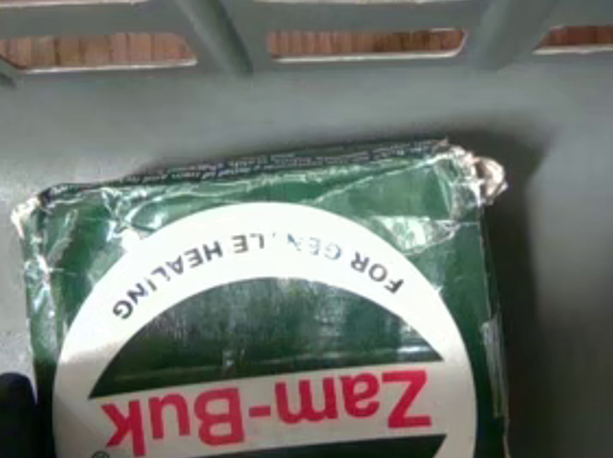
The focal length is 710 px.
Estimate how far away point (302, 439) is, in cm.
9.2
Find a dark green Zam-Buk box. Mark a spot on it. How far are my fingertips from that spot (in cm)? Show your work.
Where the fingertips would meet: pixel (338, 418), depth ≈ 9.5 cm
Dark green Zam-Buk box: pixel (265, 328), depth ≈ 9.3 cm
Forward = object depth - fingertip depth = 9.3 - 9.5 = -0.2 cm
Right of the fingertips ≈ -1.0 cm
Down from the fingertips ≈ -1.3 cm
Total distance = √(forward² + right² + down²) = √((-0.2)² + (-1.0)² + (-1.3)²) = 1.7 cm
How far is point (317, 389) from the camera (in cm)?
9.3
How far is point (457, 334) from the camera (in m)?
0.09
